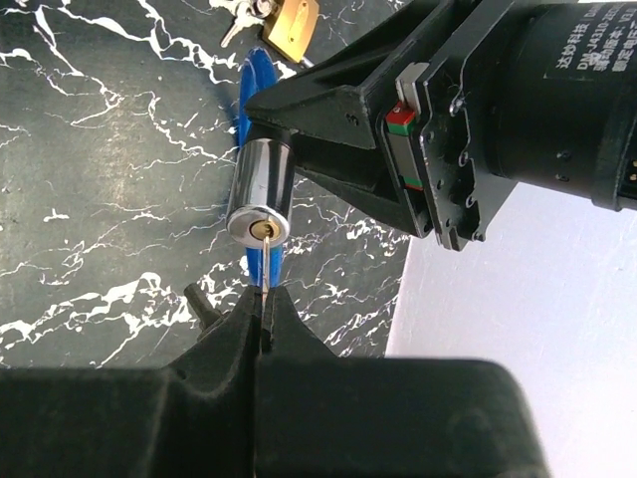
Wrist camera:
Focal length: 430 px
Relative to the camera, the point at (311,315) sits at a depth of 22.5 in.
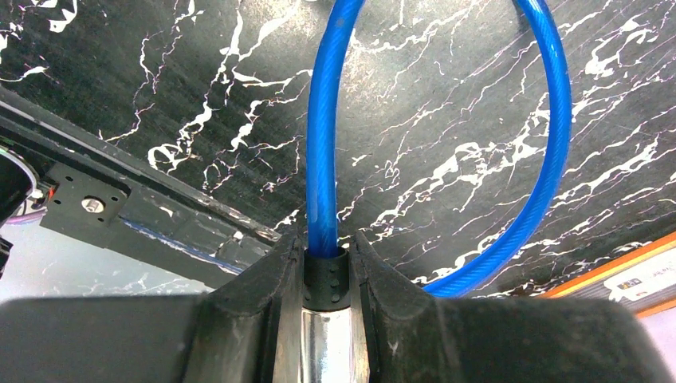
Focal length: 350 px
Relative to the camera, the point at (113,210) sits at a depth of 13.8 in.
